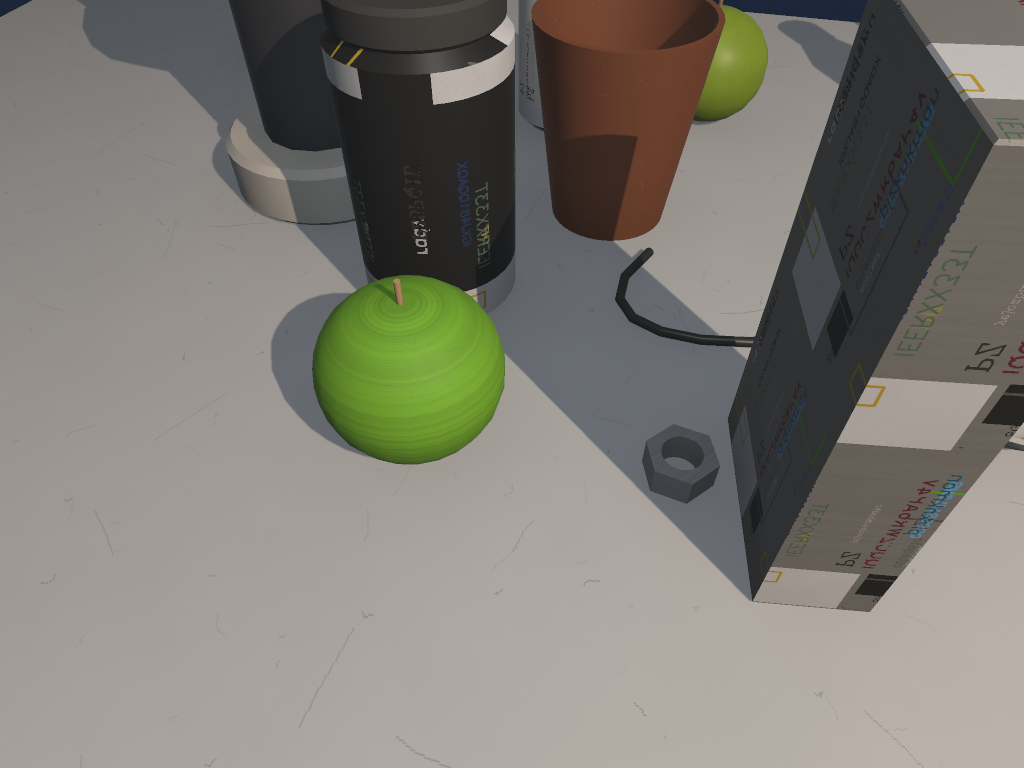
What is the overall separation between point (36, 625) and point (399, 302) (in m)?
0.17

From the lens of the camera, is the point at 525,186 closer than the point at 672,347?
No

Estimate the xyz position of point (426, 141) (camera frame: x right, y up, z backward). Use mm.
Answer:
(-32, 92, -273)

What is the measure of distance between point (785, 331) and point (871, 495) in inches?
2.39

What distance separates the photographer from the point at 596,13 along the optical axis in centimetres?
37.7

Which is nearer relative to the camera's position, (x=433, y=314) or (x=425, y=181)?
(x=433, y=314)

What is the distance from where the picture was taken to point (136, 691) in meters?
0.23

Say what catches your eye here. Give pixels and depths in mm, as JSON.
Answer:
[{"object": "cup", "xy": [619, 104], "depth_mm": 329}]

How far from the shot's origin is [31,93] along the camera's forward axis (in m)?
0.52

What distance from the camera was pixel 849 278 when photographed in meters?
0.18

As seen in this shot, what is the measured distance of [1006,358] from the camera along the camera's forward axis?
0.525 feet

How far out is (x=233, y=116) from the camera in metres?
0.50

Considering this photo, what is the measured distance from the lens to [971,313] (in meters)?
0.15

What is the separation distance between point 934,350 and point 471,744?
172 mm

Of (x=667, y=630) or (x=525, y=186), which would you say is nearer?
(x=667, y=630)

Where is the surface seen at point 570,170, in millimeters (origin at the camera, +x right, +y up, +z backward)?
(30, 110, -370)

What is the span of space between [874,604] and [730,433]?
0.09 m

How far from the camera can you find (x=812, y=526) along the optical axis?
0.21m
